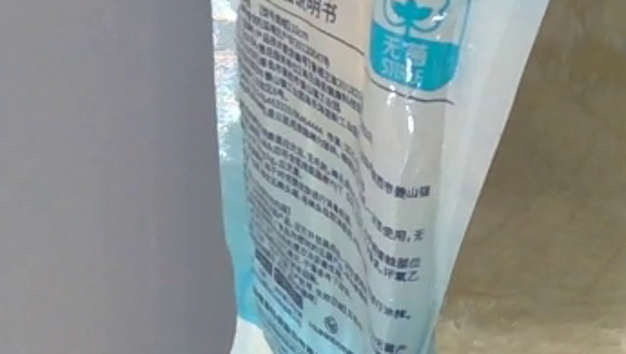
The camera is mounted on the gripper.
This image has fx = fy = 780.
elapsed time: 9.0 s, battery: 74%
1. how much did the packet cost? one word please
unknown
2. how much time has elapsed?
9.0 s
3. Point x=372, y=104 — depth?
118 mm
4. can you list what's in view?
there's a clear printed packet with blue on it, a plain grey surface on the left and a brownish surface on the right.
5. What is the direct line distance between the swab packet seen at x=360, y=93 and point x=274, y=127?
27 mm
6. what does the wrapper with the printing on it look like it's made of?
it looks like thin, see-through plastic.
